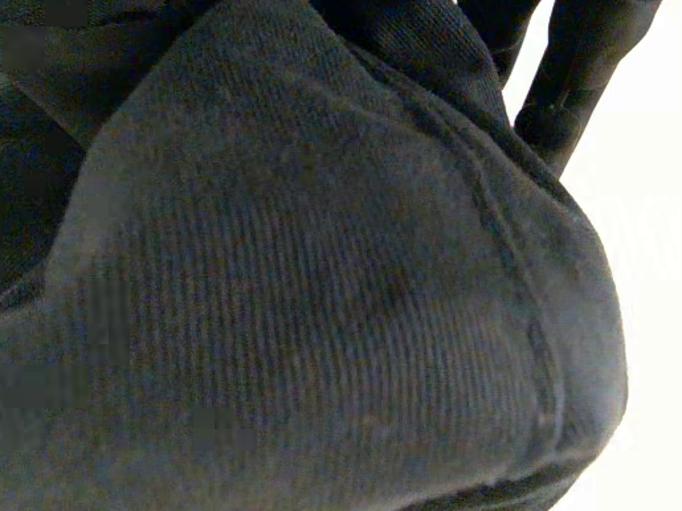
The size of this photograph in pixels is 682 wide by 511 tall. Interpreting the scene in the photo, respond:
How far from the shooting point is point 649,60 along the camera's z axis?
51.9cm

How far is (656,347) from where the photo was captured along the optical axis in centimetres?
49.4

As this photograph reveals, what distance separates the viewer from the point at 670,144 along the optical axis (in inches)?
20.17

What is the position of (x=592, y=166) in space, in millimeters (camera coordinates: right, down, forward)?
(246, -87, 509)

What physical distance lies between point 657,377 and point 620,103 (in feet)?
0.88

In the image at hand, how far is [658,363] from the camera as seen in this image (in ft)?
1.62

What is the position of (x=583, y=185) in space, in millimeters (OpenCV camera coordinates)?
(235, -67, 506)

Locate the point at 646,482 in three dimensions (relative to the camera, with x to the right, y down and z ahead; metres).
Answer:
(0.284, 0.211, 0.482)

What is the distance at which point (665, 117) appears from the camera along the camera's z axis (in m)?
0.52

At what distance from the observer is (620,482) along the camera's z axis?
1.576ft

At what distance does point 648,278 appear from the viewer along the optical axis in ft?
1.64

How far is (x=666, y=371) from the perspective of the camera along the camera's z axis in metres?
0.49

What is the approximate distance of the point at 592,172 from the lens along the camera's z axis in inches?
20.01
